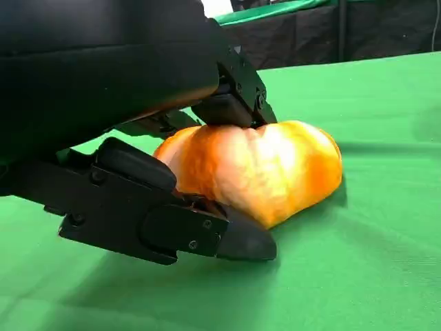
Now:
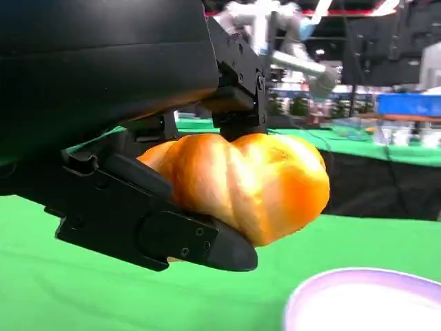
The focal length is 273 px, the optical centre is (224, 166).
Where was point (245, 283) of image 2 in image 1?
[385, 102]
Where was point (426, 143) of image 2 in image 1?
out of view
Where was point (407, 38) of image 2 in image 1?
out of view
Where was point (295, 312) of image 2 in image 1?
out of view
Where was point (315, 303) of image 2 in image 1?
out of view
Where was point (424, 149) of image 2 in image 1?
out of view
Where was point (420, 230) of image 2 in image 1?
out of view
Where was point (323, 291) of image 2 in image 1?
out of view
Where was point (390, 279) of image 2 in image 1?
out of view
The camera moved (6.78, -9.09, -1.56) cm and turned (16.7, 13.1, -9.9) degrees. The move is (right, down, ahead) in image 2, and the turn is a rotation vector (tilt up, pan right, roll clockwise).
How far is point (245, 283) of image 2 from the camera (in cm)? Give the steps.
Match in image 1: (385, 102)
Lens distortion: small
Corrected for the turn = (385, 102) rotated by (-16.7, -13.1, 9.9) degrees = (309, 205)
Shift in y = 205 − 283 = -78 px
Pixels from centre = 205 − 166 = 39 px
Depth = (focal length × move down − pixels from centre × move ahead) / shift = (273 × (-9.09) − 39 × (-1.56)) / (-78) = (-2481.57 − (-60.84)) / (-78) = -2420.73 / (-78) = 31.0 cm
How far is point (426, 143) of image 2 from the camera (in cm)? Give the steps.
Match in image 1: out of view, so can't triangulate
Depth ≈ 85.2 cm
